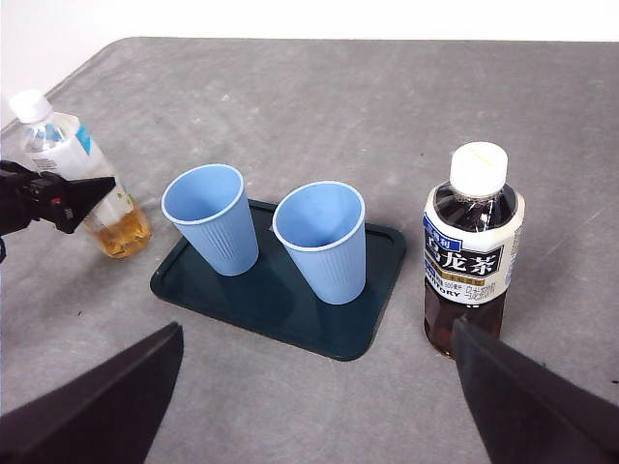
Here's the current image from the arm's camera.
<question>Starting from the middle of the photo, should the arm slide left or right to touch the white cap at (480, 161)?</question>
<answer>right</answer>
<question>Relative to the dark tea bottle at (474, 213), is a rightward gripper move in the camera view a move away from or toward it?</question>
<answer>toward</answer>
